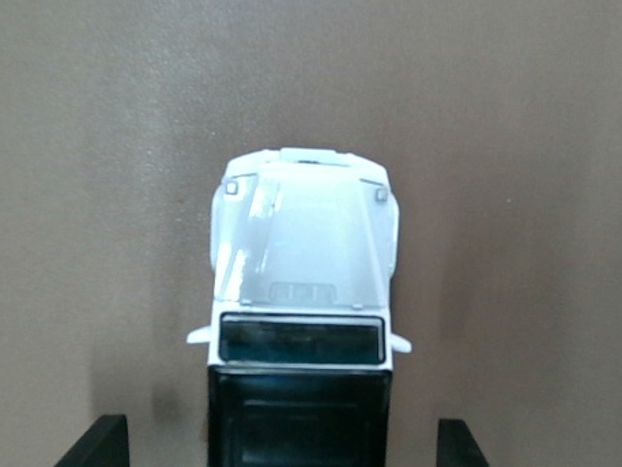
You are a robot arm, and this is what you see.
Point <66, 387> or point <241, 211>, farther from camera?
Point <66, 387>
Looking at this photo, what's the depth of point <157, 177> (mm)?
Around 165mm
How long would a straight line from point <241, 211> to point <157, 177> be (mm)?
Around 41mm
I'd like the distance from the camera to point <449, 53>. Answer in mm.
Around 160mm
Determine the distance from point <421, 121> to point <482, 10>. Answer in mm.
Around 38mm
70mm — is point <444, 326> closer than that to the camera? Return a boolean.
False
